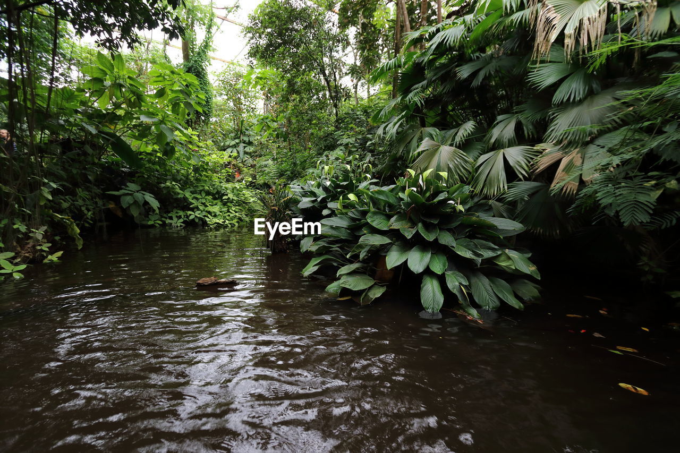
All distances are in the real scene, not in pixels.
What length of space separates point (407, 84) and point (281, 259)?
3.04 m

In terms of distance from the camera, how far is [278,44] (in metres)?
7.00

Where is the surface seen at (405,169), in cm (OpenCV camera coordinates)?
(98, -86, 437)

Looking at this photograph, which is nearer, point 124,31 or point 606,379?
point 606,379

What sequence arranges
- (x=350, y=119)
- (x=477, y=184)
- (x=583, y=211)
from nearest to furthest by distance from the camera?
1. (x=583, y=211)
2. (x=477, y=184)
3. (x=350, y=119)

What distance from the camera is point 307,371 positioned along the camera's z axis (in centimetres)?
139

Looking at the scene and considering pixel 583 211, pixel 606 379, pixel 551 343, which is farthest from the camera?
pixel 583 211

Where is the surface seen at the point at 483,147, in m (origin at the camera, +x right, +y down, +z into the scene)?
(1.50, -0.83, 3.05)

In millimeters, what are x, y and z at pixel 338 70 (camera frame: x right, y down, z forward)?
(-34, -4015, 7469)

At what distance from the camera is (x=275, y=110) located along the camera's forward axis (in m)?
10.6

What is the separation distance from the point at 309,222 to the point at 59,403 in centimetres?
301

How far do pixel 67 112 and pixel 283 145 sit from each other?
7517 millimetres

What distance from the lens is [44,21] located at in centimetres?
239

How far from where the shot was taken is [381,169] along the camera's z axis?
485 cm

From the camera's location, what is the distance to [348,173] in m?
4.11

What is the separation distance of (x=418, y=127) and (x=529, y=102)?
5.03ft

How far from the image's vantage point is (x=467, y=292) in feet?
7.29

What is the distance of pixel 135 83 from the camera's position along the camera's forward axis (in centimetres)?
339

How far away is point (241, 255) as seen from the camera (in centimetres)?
400

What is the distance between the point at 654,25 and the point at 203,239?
5855 millimetres

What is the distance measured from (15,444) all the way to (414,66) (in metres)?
4.68

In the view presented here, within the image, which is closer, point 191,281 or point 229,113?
point 191,281

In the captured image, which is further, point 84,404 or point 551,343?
point 551,343
